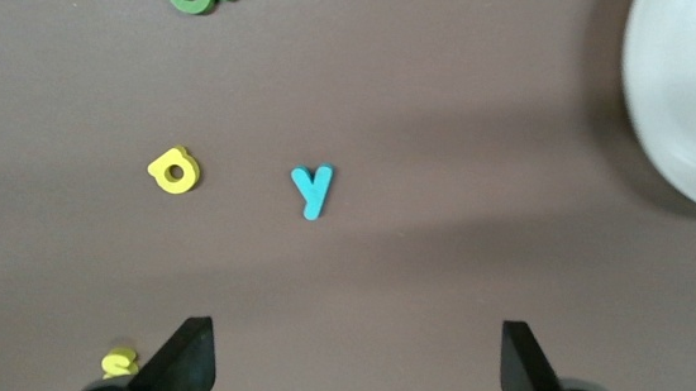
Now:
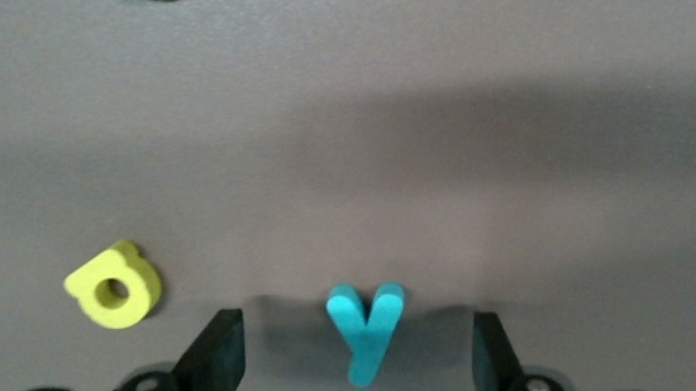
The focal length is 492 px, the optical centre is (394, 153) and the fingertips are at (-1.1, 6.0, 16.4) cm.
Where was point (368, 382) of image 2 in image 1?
[315, 217]
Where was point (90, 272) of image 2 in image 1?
[162, 161]
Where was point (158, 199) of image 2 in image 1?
[198, 122]
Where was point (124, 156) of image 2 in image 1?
[180, 98]
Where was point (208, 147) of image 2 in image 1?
[225, 92]
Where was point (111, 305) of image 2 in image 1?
[173, 180]
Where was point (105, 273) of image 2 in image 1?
[170, 162]
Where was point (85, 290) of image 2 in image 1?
[159, 172]
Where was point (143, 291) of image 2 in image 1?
[191, 171]
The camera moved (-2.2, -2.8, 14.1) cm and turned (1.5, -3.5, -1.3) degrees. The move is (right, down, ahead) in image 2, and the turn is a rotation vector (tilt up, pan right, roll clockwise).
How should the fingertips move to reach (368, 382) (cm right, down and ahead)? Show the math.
Same point in image 1: (315, 217)
Lens distortion: small
Without the rotation = (315, 217) rotated by (-1.5, 3.5, 1.3) degrees = (344, 228)
Shift in y = 228 - 382 = -154 px
Pixels from centre = 228 - 153 = 75 px
Depth = (focal length * move down - pixels from centre * move ahead) / shift = (492 * (-2.8) - 75 * 14.1) / (-154) = (-1377.6 - 1057.5) / (-154) = -2435.1 / (-154) = 15.8 cm
Right of the camera = (x - centre x) * depth / focal length = (368 - 394) * 15.8 / 492 = -0.8 cm
Down from the camera = (y - centre y) * depth / focal length = (382 - 153) * 15.8 / 492 = 7.4 cm
From the fingertips = (right, down, depth) - fingertips = (-0.8, 7.4, 15.8) - (-1.1, 6.0, 16.4) = (0.3, 1.4, -0.6) cm
Between the fingers? maybe
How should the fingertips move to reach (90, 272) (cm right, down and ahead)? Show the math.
Same point in image 1: (162, 161)
Lens distortion: small
Without the rotation = (162, 161) rotated by (-1.5, 3.5, 1.3) degrees = (197, 169)
Shift in x = 197 - 90 = 107 px
Pixels from centre = 197 - 394 = -197 px
Depth = (focal length * move right - pixels from centre * move ahead) / shift = (492 * (-2.2) - (-197) * 14.1) / 107 = (-1082.4 - (-2777.7)) / 107 = 1695.3 / 107 = 15.8 cm
Right of the camera: about -9.9 cm
Down from the camera: about 3.9 cm
From the fingertips = (right, down, depth) - fingertips = (-9.9, 3.9, 15.8) - (-1.1, 6.0, 16.4) = (-8.8, -2.1, -0.6) cm
Between the fingers? no
